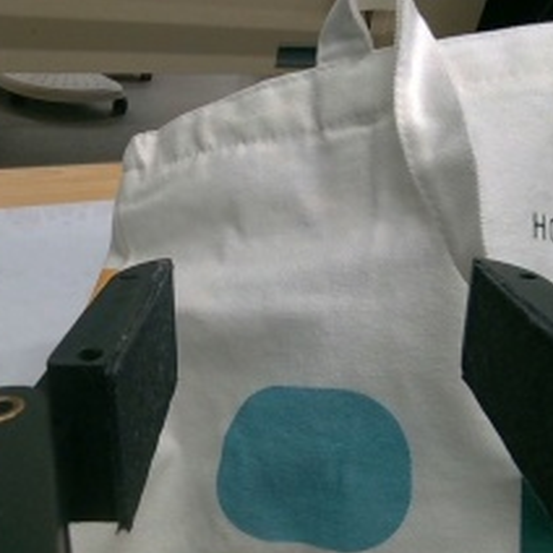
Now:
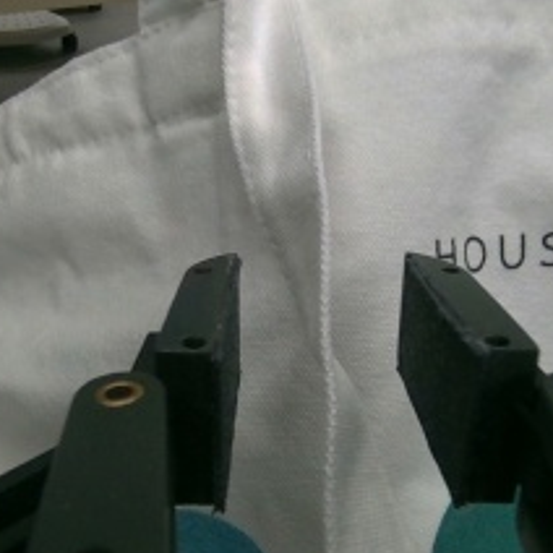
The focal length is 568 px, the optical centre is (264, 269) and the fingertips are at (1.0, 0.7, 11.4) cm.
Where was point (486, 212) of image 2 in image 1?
out of view
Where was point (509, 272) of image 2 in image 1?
out of view
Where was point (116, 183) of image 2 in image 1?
[286, 168]
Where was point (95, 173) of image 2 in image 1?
[270, 160]
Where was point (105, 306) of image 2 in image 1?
[268, 259]
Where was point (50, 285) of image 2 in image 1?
[216, 245]
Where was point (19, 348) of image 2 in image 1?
[193, 287]
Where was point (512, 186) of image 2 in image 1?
out of view
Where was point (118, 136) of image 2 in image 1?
[291, 136]
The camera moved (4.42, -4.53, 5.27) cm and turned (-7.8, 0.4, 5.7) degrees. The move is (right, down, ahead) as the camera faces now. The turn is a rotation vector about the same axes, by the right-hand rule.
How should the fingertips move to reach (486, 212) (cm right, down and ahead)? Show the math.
Match in image 1: out of view, so can't triangulate
Depth by eye: about 13.2 cm
Right of the camera = (x - centre x) * depth / focal length = (486 - 264) * 13.2 / 568 = 5.2 cm
Down from the camera = (y - centre y) * depth / focal length = (212 - 269) * 13.2 / 568 = -1.3 cm
From the fingertips = (right, down, depth) - fingertips = (5.2, -1.3, 13.2) - (1.0, 0.7, 11.4) = (4.2, -2.0, 1.8) cm
Between the fingers? no
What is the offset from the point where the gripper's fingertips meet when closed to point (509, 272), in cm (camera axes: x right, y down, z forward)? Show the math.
Match in image 1: out of view, so can't triangulate
Depth by eye: about 13.7 cm
Right of the camera = (x - centre x) * depth / focal length = (509 - 264) * 13.7 / 568 = 5.9 cm
Down from the camera = (y - centre y) * depth / focal length = (272 - 269) * 13.7 / 568 = 0.1 cm
From the fingertips = (right, down, depth) - fingertips = (5.9, 0.1, 13.7) - (1.0, 0.7, 11.4) = (4.9, -0.6, 2.3) cm
Between the fingers? no
